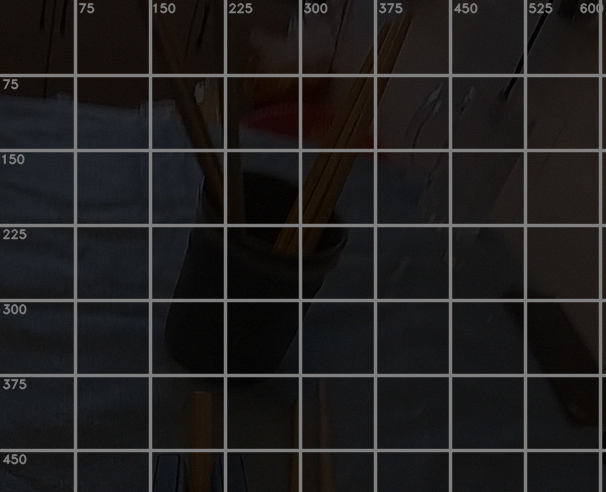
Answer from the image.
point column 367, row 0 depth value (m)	1.25
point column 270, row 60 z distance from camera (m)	1.32
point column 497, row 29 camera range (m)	0.84
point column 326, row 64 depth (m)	1.34
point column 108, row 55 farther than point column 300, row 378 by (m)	1.05
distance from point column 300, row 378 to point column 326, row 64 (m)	1.13
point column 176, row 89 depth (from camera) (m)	0.26
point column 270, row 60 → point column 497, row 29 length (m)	0.63
